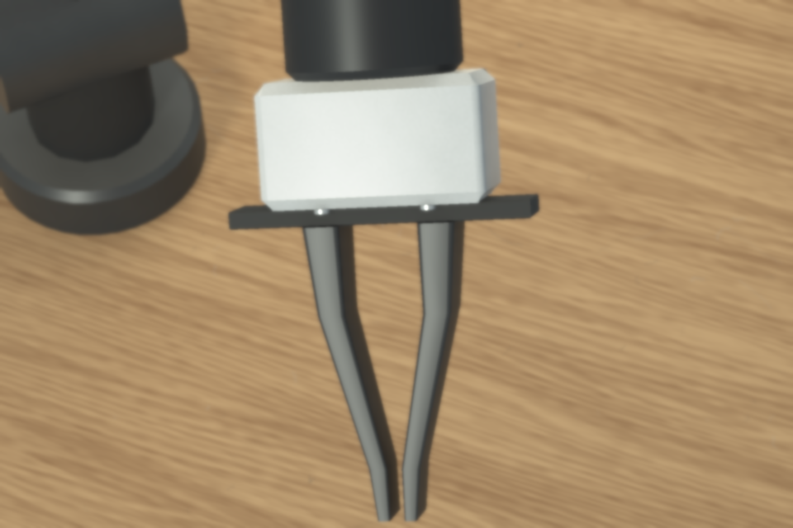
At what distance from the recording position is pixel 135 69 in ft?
3.66

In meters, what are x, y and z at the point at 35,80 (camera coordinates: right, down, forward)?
(-0.167, -0.085, 1.074)

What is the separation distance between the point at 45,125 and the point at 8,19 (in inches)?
3.66

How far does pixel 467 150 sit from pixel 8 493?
0.44 metres

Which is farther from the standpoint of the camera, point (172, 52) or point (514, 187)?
point (514, 187)

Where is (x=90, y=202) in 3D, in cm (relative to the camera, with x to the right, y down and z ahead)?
(-15.1, -3.0, 114.2)

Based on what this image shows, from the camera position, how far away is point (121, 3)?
1.07 m

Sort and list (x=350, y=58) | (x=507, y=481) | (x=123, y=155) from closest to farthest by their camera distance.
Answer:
(x=350, y=58) < (x=507, y=481) < (x=123, y=155)

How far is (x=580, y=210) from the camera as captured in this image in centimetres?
116.9

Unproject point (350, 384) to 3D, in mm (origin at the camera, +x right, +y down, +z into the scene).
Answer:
(-15, 38, 738)

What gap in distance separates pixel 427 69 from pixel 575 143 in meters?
0.49

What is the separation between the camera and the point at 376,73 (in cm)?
70.5

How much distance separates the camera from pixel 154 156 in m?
1.15

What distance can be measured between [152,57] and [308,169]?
39.2cm

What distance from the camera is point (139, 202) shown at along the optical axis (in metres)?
1.15

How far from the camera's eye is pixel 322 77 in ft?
2.33

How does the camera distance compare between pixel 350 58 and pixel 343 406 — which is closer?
pixel 350 58

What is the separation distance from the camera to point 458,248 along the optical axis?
73.5 cm

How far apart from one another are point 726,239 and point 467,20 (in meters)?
0.20

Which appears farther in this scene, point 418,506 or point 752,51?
point 752,51

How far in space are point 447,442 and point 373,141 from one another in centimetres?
39.3

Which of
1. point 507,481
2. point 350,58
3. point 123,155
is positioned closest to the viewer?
point 350,58

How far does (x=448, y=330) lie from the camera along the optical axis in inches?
28.78
